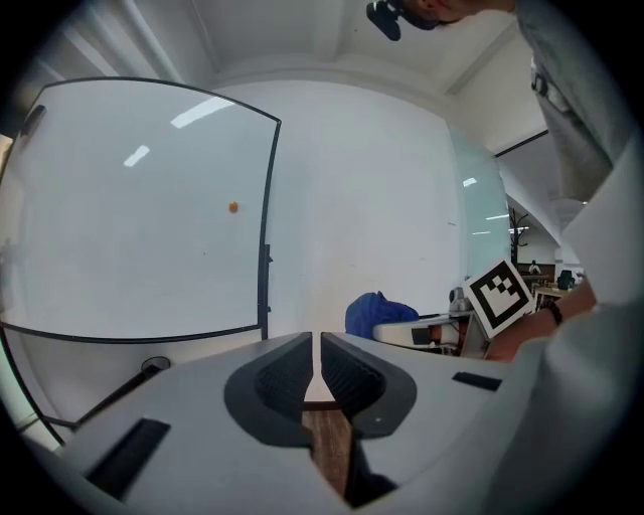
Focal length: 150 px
**Question:** Is point 349,254 or is point 342,338 the farther one from the camera?
(A) point 342,338 (B) point 349,254
**Answer:** B

**Question:** Is point 247,301 or is point 415,377 the farther one from the camera?
(A) point 247,301 (B) point 415,377
**Answer:** A

**Question:** Is point 440,272 or is point 289,188 the farther one from the camera?
(A) point 289,188 (B) point 440,272
**Answer:** B

